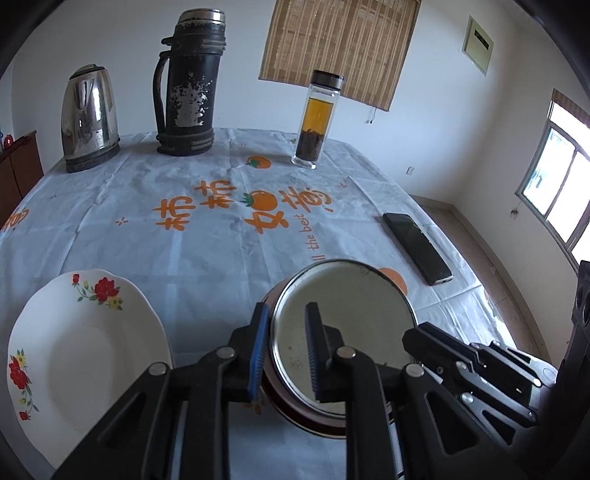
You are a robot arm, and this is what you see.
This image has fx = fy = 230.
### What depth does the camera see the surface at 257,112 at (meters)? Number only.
1.49

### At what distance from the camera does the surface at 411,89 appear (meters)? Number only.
1.45

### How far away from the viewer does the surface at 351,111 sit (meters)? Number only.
1.59

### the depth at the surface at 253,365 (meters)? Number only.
0.08

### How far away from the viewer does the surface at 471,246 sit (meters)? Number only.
2.15

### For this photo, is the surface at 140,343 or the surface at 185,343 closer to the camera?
surface at 140,343

